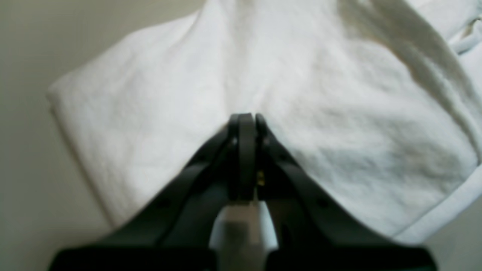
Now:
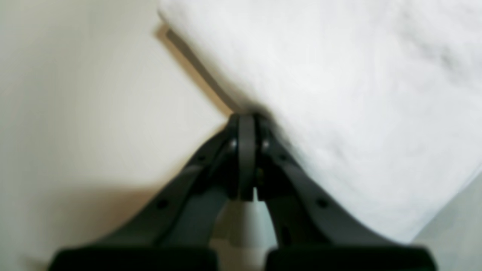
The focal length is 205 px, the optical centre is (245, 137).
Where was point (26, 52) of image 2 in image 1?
out of view
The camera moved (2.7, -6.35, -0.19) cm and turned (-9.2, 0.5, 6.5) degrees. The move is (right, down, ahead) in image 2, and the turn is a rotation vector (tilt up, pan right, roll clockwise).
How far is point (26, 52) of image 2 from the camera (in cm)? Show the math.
Match in image 1: out of view, so can't triangulate
Depth ≈ 13.6 cm
